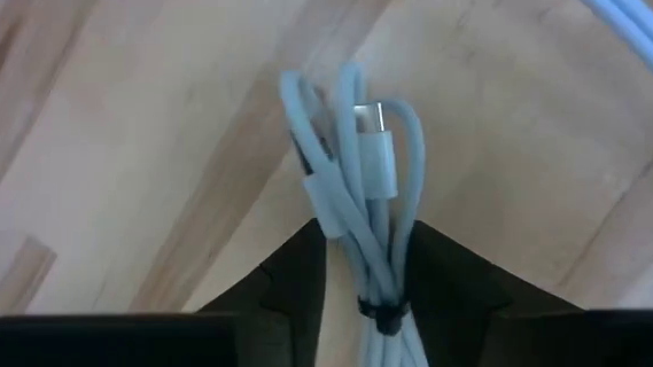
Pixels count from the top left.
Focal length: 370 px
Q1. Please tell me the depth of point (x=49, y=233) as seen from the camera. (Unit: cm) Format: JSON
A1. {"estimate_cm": 12.1}

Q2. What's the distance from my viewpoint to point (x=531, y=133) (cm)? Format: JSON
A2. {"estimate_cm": 9.8}

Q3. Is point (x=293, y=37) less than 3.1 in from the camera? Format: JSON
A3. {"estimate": false}

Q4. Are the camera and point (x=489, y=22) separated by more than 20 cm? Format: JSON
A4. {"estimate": false}

